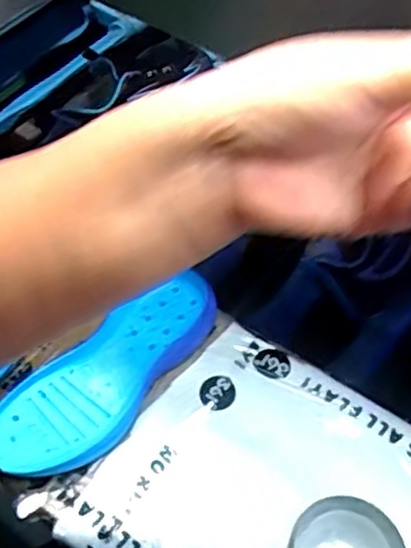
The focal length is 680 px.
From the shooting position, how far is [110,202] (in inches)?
10.41

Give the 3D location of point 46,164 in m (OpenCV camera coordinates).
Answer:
(-0.068, -0.047, 0.287)

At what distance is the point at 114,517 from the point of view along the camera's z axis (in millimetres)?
566

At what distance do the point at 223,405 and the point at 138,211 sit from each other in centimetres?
38.5

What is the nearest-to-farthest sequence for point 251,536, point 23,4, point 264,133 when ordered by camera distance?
1. point 264,133
2. point 251,536
3. point 23,4

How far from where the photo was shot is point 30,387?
615mm

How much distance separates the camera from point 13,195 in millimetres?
295

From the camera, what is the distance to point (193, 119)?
0.815 feet

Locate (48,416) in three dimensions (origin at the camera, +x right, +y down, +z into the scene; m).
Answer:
(-0.138, 0.125, 0.605)

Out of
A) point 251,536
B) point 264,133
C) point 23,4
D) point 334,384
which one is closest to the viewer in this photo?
point 264,133

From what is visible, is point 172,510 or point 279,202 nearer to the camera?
point 279,202

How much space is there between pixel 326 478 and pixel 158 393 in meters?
0.161

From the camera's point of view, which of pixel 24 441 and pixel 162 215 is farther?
pixel 24 441

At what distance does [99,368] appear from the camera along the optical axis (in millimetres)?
625

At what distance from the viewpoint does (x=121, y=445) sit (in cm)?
59.5

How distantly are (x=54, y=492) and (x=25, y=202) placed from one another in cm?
36.4

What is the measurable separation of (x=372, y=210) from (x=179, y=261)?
0.264 ft

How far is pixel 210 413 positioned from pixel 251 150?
408 mm

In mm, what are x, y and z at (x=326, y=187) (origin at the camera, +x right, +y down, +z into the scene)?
(46, -33, 259)

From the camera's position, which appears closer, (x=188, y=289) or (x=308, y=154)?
(x=308, y=154)

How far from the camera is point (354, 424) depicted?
607 mm

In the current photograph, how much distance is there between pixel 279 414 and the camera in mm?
617

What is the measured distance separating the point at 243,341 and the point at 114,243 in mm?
407
